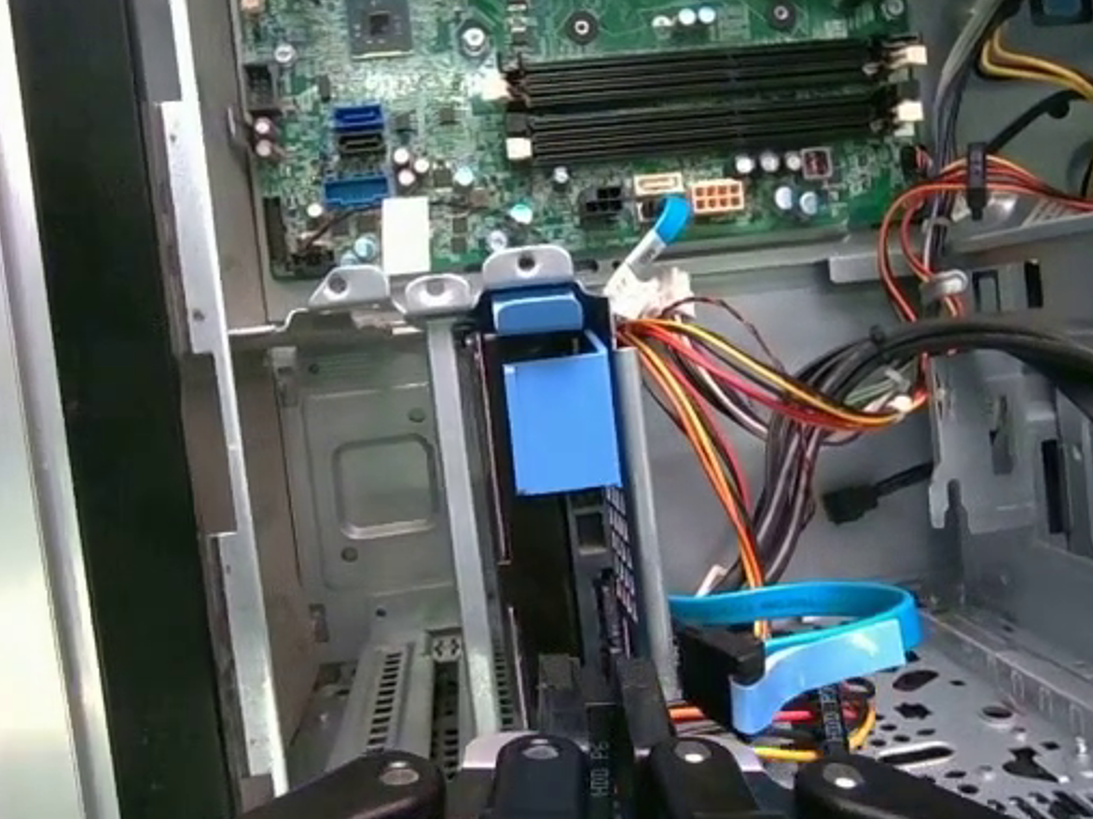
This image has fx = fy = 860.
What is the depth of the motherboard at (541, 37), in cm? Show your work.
True span ≈ 24.0 cm
Opposite edges: (242, 57), (907, 13)
Span in pixels = √((907 - 242)² + (57 - 13)²) = 666 px
Distance = focal length × true span / span in pixels = 860 × 24.0 / 666 = 31.0 cm
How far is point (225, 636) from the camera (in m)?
0.15
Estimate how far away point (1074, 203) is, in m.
0.28
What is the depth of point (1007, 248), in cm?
27.9
